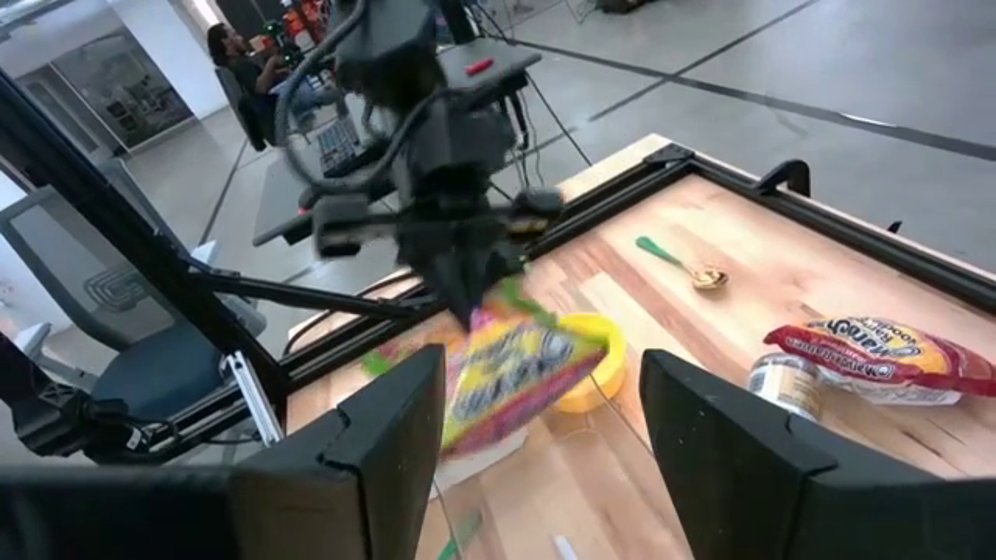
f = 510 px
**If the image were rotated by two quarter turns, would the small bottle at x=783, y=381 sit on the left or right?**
left

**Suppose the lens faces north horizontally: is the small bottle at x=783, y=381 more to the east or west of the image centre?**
east

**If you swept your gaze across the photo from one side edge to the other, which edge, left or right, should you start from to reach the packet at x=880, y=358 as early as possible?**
right

